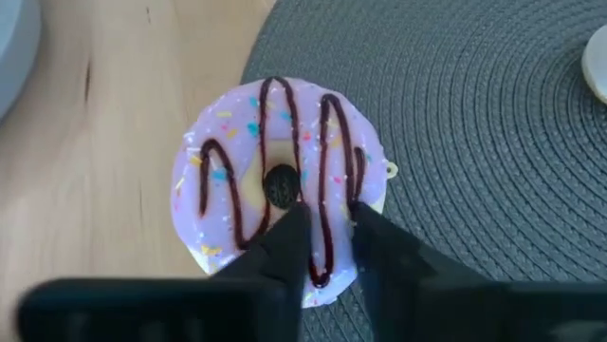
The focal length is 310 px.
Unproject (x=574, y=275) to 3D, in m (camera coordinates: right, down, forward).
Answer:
(0.097, 0.037, 0.110)

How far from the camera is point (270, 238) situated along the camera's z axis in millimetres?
77

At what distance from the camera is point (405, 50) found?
0.147 metres

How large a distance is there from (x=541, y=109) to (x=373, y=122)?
0.237ft

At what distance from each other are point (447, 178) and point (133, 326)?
12.2cm

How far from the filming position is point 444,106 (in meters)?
0.137

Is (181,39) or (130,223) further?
(181,39)

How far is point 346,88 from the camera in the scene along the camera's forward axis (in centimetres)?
14.3

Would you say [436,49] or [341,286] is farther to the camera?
[436,49]

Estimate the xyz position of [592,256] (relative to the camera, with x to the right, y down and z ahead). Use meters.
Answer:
(0.105, 0.031, 0.111)

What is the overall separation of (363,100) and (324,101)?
20 mm

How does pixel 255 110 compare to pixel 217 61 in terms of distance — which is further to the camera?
pixel 217 61

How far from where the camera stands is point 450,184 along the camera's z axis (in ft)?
0.414

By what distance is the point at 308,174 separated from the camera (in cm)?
12.4

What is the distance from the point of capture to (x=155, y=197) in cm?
13.6

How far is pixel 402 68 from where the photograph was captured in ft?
0.474

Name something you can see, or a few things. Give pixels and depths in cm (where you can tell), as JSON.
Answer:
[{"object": "tabletop", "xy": [104, 123], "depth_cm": 15.0}, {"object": "pink donut", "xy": [280, 180]}]

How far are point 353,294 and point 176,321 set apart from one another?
92mm
